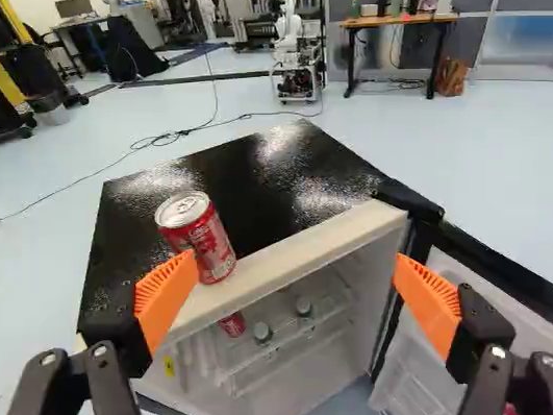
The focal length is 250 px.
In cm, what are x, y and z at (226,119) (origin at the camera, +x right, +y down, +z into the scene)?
(-54.8, -98.8, 284.6)

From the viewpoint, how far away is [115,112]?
3544mm

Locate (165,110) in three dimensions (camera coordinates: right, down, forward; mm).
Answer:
(-1427, -1262, 3346)

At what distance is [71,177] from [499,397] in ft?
9.537

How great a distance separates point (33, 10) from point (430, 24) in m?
6.819

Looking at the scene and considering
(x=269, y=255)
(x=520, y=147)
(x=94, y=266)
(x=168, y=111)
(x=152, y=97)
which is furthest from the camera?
(x=152, y=97)

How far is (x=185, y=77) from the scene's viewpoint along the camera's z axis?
4.458m

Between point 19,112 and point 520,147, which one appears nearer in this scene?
point 520,147

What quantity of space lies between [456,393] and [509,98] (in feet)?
10.380

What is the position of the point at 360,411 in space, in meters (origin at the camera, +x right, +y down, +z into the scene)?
(0.271, 0.653, 0.781)

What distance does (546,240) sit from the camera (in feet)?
3.659

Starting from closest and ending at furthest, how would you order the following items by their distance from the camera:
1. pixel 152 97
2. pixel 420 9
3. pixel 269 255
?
1. pixel 269 255
2. pixel 420 9
3. pixel 152 97

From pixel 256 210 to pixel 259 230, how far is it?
0.150ft

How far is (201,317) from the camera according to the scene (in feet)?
0.947

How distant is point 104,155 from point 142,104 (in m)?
1.458

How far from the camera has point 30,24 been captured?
4.816 meters

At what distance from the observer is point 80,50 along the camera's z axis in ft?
18.912

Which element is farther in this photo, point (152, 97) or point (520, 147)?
point (152, 97)

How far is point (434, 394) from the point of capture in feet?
1.300

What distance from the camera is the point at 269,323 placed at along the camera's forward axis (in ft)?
2.321

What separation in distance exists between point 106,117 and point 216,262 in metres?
4.025

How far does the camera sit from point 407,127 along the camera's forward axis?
7.014ft

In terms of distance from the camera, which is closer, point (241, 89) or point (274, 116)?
point (274, 116)
